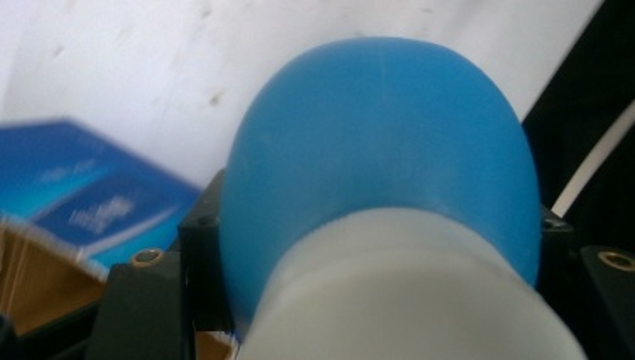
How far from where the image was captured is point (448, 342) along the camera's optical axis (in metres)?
0.048

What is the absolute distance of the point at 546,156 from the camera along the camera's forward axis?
410 mm

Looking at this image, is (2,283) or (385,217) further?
(2,283)

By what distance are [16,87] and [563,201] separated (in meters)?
0.591

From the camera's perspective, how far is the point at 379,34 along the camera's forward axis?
313 mm

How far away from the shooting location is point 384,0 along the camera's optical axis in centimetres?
30.7

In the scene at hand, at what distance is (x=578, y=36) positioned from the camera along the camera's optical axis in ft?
0.992

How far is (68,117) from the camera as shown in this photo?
359mm

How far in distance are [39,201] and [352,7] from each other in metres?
0.274

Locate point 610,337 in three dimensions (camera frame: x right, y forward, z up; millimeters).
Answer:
(53, 65, -28)

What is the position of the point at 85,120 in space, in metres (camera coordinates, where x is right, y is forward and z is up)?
(-0.228, 0.359, 0.058)

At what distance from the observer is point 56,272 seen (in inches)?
11.32

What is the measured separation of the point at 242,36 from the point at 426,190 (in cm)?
29.7

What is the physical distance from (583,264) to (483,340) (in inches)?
1.87

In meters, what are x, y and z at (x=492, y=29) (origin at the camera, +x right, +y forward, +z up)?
(0.148, 0.306, 0.127)

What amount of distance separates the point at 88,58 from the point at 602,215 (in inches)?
21.46

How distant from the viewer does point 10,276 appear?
0.769 feet

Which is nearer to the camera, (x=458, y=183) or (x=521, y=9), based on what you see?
(x=458, y=183)

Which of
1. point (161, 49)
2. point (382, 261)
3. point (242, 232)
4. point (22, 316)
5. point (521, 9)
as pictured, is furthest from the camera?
point (161, 49)

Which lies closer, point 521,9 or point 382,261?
point 382,261

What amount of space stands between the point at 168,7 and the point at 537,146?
40.8cm

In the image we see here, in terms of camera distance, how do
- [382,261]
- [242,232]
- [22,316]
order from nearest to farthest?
[382,261] → [242,232] → [22,316]

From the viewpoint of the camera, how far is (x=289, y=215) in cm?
7.7
